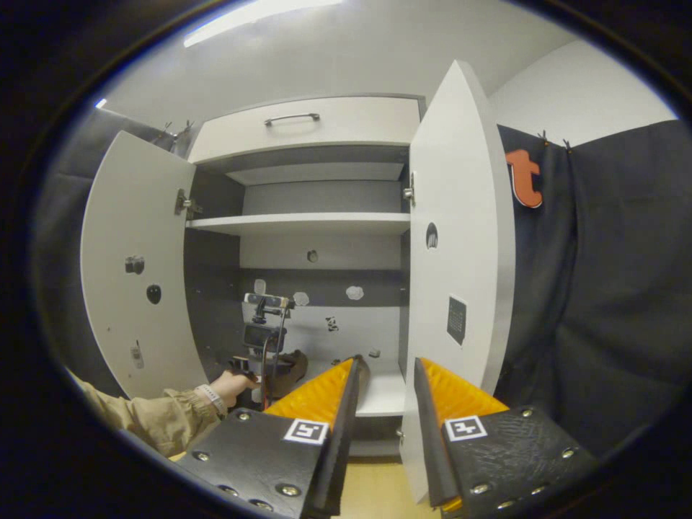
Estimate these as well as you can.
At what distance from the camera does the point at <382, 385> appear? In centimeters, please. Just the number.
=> 52
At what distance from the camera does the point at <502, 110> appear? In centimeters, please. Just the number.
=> 104
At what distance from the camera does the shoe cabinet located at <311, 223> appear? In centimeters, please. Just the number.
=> 43
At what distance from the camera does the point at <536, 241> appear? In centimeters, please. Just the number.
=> 61
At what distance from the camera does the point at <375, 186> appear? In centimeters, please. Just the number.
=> 64
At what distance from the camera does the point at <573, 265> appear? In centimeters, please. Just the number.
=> 57
